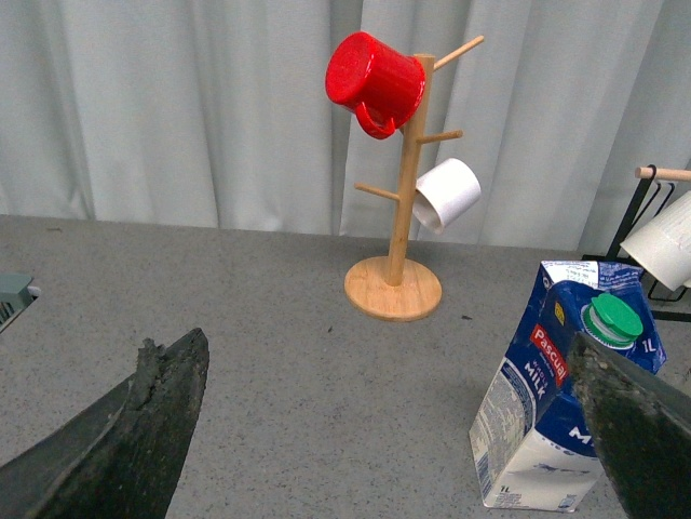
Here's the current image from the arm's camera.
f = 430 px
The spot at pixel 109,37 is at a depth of 21.5 inches.
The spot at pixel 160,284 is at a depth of 22.3 inches.
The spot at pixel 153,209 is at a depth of 26.9 inches.
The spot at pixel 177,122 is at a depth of 23.8 inches.
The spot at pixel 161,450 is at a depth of 3.1 inches.
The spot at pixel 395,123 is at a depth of 16.4 inches.
